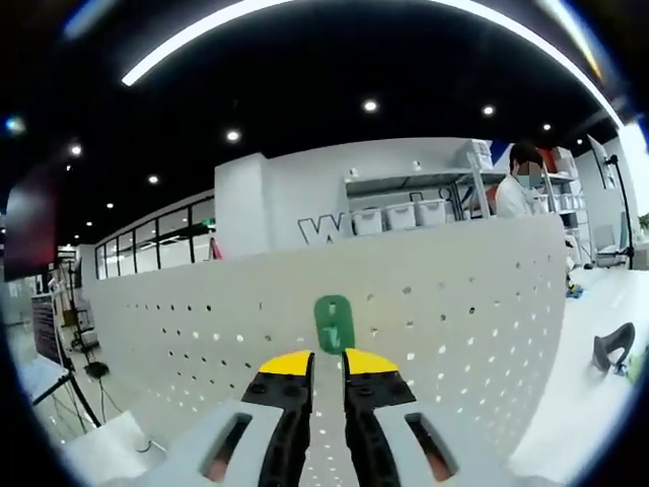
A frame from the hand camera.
the spot at column 184, row 407/the pegboard at column 447, row 305 closer to camera = the pegboard at column 447, row 305
z offset the spot at column 299, row 200 from the spot at column 382, row 227 = 2 ft
the spot at column 376, row 193 range from camera = 8 ft
